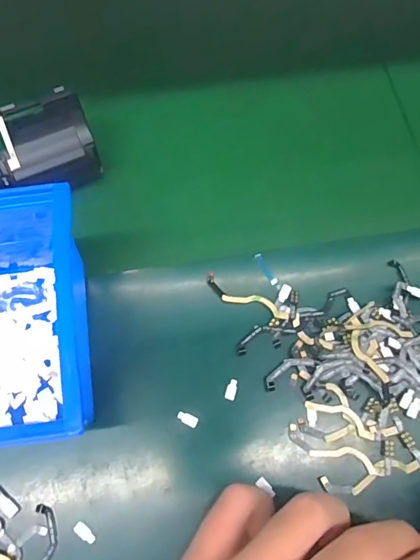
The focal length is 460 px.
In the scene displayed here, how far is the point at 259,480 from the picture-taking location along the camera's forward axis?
0.23 metres

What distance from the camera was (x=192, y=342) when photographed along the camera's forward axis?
0.25 metres

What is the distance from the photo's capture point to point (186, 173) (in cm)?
30.9

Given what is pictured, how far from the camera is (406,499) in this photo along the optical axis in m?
0.23

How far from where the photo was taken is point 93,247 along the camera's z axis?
0.897 ft

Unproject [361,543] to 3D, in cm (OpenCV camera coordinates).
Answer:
(5.8, 10.0, 17.8)

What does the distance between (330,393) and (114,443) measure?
116mm

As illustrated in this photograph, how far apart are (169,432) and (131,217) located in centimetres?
13.2

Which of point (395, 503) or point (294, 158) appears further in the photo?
point (294, 158)

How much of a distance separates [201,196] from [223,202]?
1.5cm

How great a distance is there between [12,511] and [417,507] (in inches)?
7.81

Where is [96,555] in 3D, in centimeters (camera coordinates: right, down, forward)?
(-5.5, 13.3, 22.0)

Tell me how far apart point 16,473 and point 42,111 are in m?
0.20

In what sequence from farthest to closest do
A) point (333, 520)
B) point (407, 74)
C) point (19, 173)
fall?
point (407, 74), point (19, 173), point (333, 520)

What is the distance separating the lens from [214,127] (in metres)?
0.33

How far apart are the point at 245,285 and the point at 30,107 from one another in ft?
0.52

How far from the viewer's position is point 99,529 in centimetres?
22.2

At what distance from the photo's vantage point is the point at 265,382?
248 millimetres

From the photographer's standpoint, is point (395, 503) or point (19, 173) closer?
point (395, 503)

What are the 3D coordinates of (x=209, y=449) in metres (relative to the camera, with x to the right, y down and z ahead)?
(-0.001, 0.087, 0.238)

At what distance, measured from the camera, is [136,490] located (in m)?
0.23

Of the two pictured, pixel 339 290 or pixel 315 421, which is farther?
pixel 339 290

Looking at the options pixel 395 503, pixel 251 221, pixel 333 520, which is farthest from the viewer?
pixel 251 221
